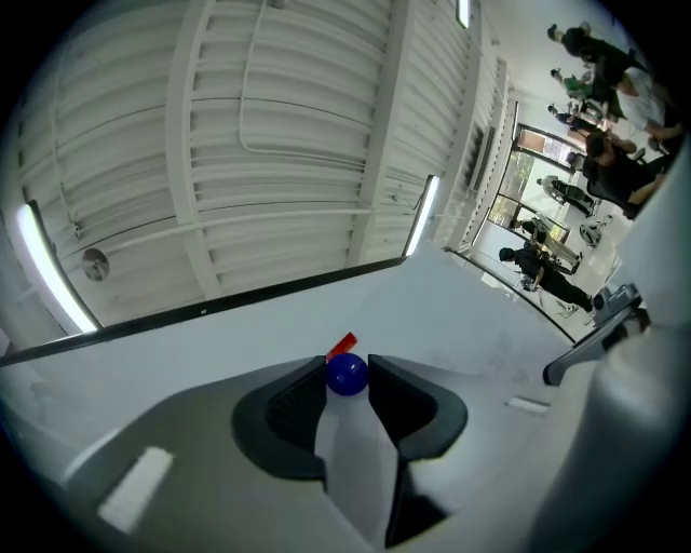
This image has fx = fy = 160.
### From the camera, how far is the point at <215, 374>? (in cm) Return JSON.
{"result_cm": 8.9}

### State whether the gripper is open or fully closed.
Partly open, holding something

### What's the depth of the point at <349, 284> in this frame? (in cm) Return JSON.
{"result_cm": 20.5}

### Check whether the point at <209, 190> lies at a greater depth than the point at <256, 264>. Return JSON.
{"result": false}

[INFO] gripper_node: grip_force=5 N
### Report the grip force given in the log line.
The logged grip force is 5 N.

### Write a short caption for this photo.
Wrist-camera view in a busy workspace

### depth of the point located at <348, 375>
(in cm) Return JSON.
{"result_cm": 9.1}

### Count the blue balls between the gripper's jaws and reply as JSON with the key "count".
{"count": 1}

